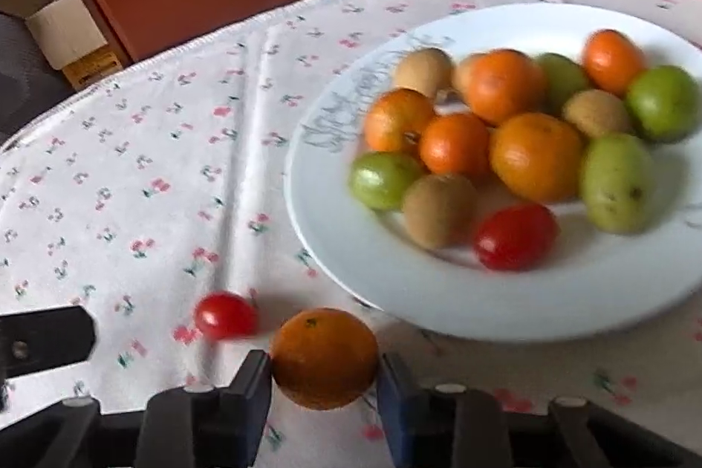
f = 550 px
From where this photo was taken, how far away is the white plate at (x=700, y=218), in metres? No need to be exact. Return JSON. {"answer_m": 0.16}
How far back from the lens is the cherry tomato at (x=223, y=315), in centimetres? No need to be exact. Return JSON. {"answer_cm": 21}
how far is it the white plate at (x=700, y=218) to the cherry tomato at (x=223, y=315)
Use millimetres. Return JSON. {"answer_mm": 180}
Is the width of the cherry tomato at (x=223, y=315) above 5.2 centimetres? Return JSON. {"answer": false}
